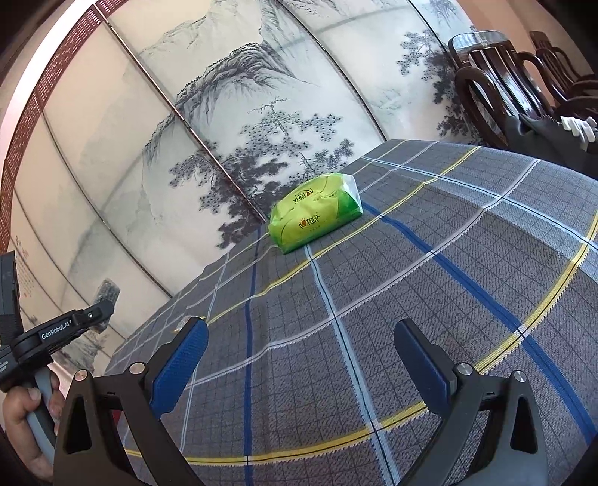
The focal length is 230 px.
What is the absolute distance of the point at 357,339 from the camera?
6.51 inches

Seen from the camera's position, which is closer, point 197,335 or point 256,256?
point 197,335

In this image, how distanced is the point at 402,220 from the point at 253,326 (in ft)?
0.693

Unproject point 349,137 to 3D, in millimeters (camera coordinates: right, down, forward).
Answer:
(158, -373, 664)

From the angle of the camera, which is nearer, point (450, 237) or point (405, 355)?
point (405, 355)

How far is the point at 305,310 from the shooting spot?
0.744 ft

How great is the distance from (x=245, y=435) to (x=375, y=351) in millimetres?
128

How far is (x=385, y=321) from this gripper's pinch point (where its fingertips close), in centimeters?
7.3

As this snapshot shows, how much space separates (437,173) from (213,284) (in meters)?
0.468

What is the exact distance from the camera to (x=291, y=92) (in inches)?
22.53

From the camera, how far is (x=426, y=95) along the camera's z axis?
1.998ft

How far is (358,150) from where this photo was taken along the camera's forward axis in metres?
0.685

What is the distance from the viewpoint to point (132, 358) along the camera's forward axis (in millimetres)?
470

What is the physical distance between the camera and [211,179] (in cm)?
63.6

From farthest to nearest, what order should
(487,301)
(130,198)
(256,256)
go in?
(130,198) > (256,256) > (487,301)

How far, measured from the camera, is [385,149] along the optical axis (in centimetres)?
47.0

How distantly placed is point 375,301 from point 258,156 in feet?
1.925

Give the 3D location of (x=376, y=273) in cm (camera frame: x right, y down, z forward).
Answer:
(7.1, 1.9, 20.7)

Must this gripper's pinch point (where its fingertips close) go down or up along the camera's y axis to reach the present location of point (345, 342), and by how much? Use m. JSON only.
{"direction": "down", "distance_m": 0.034}

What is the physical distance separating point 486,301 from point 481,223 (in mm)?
83

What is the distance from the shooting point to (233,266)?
1.577ft

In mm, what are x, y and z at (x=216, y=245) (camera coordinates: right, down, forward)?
(-281, -27, 735)

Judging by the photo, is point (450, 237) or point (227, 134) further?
point (227, 134)

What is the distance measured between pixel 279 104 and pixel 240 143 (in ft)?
0.550

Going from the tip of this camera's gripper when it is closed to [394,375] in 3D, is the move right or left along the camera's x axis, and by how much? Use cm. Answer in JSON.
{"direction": "right", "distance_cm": 5.9}

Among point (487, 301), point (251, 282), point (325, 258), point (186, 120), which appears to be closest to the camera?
point (487, 301)

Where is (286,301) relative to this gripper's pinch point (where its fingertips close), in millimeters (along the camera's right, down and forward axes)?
(-17, 18, 123)
